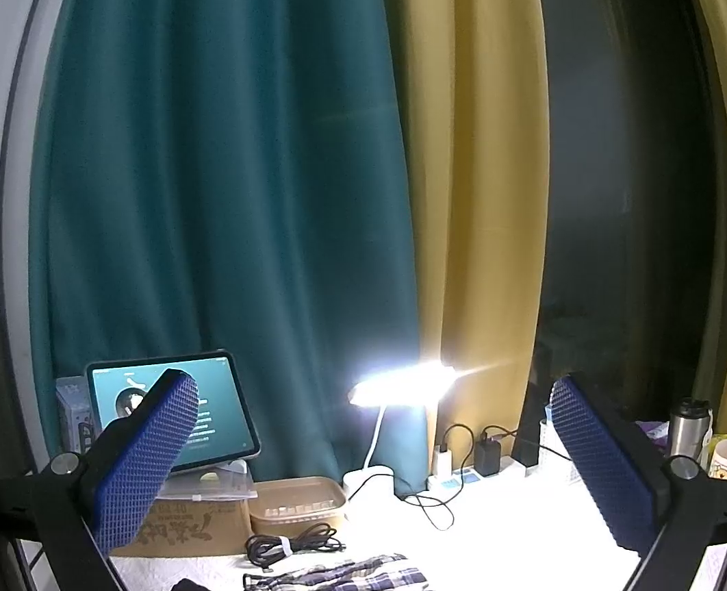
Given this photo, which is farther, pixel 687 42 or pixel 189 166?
pixel 687 42

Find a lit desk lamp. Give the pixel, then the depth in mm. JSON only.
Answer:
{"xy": [406, 381], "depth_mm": 548}

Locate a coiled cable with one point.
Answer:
[290, 546]

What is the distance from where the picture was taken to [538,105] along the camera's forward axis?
592mm

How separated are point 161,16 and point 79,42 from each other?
14.5 cm

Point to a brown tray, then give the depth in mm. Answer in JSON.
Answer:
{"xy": [297, 508], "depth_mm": 603}

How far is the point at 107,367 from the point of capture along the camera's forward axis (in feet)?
1.724

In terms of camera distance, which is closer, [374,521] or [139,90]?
[139,90]

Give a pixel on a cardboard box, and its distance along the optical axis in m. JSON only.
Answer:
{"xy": [201, 529], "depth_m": 0.515}

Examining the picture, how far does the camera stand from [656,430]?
718 millimetres

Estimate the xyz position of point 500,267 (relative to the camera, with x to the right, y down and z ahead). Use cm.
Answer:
(22.8, -4.4, 67.6)

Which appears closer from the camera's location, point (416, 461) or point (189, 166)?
point (189, 166)

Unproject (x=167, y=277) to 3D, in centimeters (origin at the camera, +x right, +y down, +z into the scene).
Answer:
(-31.9, -2.3, 63.2)

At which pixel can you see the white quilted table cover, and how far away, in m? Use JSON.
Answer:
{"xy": [516, 556], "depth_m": 0.520}

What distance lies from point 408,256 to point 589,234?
0.491 meters

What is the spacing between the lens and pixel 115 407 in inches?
19.84

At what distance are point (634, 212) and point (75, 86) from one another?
1.165 meters

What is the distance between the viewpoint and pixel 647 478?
0.209ft

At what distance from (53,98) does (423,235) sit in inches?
23.40

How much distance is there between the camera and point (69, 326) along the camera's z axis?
0.564 m

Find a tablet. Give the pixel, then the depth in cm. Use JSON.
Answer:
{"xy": [222, 413], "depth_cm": 60.1}

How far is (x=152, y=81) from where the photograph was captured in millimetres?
543

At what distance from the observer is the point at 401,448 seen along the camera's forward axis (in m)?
0.688
